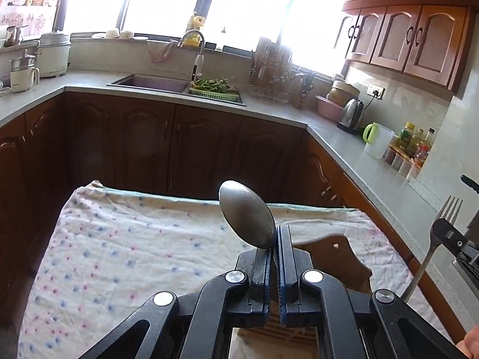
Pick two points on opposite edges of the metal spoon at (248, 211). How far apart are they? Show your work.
Actual size ~ 2.0 cm
Edges: (230, 226), (263, 201)
Size in pixels = sqrt((263 - 230)**2 + (226 - 201)**2) = 41 px
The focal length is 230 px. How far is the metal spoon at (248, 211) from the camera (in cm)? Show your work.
Depth = focal length * actual size / size in pixels = 230 * 2.0 / 41 = 11.2 cm
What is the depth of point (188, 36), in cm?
131.4
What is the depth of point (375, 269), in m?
0.47
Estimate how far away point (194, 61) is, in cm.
140.5
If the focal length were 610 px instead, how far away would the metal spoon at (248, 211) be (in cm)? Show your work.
Depth = focal length * actual size / size in pixels = 610 * 2.0 / 41 = 29.8 cm
